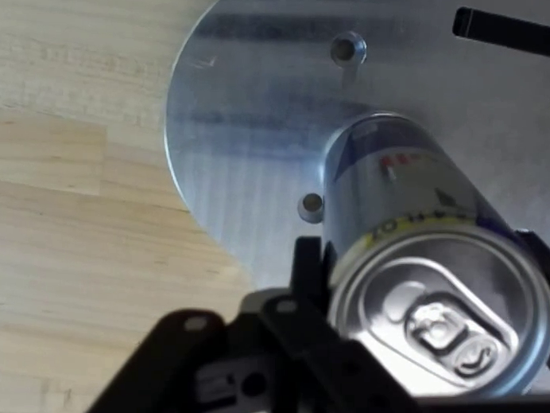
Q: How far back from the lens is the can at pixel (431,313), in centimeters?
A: 14.0 cm
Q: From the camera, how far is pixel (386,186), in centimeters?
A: 16.7 cm
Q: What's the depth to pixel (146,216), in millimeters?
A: 278 mm
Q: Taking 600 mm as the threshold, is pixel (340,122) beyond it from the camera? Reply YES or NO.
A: NO
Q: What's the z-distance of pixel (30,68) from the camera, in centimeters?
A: 25.8 cm
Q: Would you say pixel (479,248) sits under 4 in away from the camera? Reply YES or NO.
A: NO
